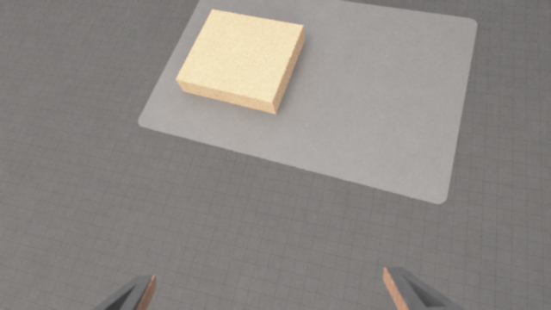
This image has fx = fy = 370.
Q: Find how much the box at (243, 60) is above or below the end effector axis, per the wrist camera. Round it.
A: up by 5 cm
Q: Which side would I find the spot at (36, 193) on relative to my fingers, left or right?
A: left
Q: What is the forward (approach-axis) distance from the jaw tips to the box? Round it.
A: ~35 cm
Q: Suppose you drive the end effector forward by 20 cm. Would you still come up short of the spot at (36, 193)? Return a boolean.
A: true
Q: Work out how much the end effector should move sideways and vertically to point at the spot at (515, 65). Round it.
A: right by 27 cm; up by 4 cm
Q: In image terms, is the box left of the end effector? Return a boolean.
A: true
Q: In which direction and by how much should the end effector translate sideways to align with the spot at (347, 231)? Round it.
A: right by 8 cm
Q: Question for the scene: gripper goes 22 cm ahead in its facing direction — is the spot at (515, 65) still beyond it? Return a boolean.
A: true
